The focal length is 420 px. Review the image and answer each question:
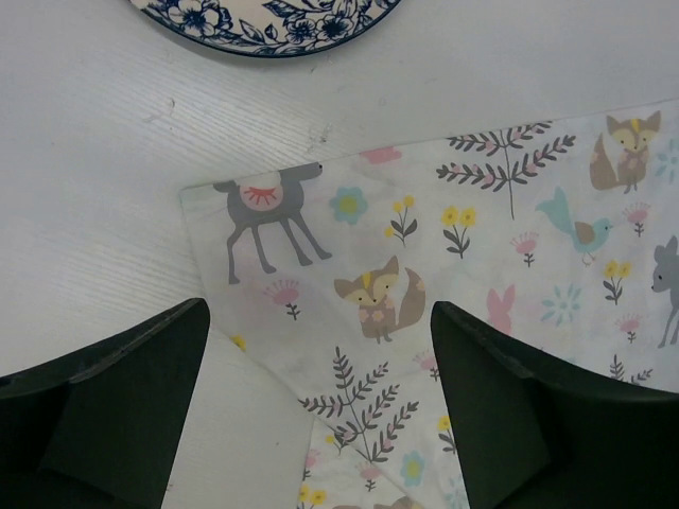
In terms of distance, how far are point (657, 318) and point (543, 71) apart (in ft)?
0.800

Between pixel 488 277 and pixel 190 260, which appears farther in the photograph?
pixel 488 277

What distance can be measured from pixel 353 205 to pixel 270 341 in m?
0.113

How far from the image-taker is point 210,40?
226mm

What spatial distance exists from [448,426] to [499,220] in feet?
0.572

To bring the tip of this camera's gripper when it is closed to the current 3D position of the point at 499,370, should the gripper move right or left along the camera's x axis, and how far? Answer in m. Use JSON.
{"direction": "right", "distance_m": 0.041}

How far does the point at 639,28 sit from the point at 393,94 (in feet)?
0.657

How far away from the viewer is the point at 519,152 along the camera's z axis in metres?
0.305

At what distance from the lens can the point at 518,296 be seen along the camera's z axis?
1.083ft

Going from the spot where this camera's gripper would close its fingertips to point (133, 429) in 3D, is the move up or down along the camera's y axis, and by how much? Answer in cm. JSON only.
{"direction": "down", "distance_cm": 2.2}

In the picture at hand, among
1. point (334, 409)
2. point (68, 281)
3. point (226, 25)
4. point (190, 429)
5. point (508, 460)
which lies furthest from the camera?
point (334, 409)

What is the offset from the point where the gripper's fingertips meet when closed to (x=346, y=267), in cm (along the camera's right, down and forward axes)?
(1.3, -1.2, 14.5)

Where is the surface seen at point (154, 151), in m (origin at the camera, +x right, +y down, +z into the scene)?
(-0.111, -0.067, 0.252)

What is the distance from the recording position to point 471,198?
30.4 cm

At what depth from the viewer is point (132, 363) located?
9.5 cm

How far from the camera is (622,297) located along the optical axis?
35.3 cm

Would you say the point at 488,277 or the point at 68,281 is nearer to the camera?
the point at 68,281

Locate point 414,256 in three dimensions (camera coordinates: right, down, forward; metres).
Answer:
(0.058, -0.004, 0.304)

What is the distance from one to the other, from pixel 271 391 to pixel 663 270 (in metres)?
0.349

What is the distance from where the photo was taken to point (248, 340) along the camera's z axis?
29.1 centimetres

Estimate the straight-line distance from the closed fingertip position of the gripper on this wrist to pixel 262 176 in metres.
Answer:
0.146

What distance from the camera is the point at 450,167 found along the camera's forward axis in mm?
296

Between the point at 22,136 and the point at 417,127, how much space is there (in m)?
0.242

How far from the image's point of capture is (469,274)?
317 mm

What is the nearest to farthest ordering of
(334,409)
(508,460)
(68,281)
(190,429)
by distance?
(508,460) → (68,281) → (190,429) → (334,409)

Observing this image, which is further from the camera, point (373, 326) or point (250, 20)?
point (373, 326)

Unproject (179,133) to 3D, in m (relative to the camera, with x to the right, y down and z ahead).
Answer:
(-0.096, -0.079, 0.253)
